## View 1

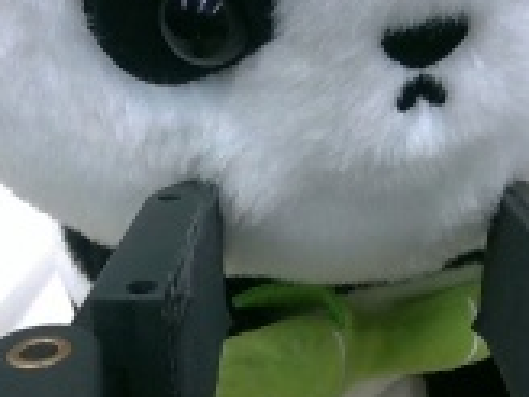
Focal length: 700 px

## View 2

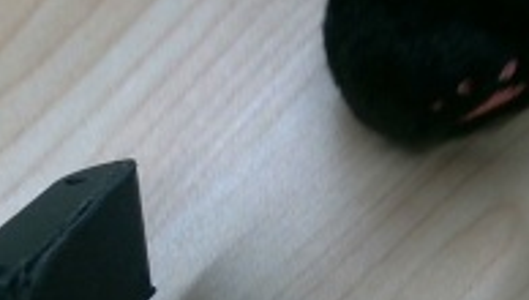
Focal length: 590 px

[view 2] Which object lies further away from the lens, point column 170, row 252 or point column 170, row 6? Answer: point column 170, row 6
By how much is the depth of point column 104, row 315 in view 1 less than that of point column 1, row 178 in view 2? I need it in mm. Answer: 50 millimetres
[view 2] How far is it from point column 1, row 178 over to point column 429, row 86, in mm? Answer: approx. 87 millimetres
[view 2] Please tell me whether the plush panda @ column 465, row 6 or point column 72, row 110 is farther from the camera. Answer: point column 72, row 110
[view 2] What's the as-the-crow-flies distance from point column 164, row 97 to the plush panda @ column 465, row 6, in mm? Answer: approx. 67 millimetres
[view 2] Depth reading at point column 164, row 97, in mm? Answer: approx. 131 millimetres
